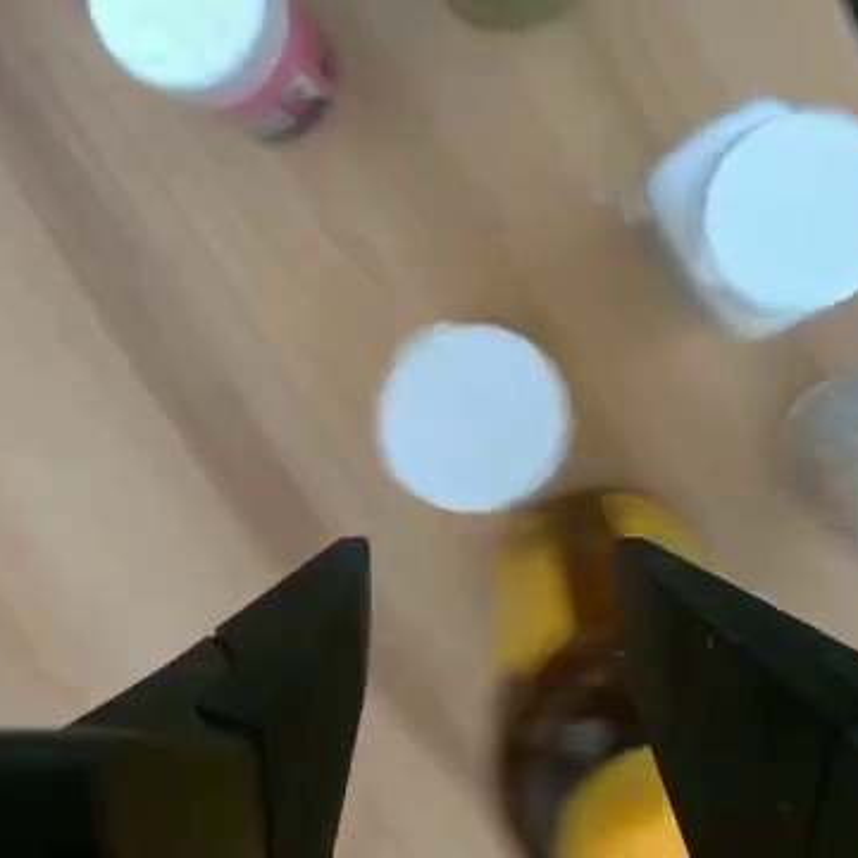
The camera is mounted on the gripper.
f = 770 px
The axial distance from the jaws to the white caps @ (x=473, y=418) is 2.9 in.
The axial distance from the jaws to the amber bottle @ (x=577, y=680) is 1.2 in.
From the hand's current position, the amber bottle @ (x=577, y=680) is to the right.
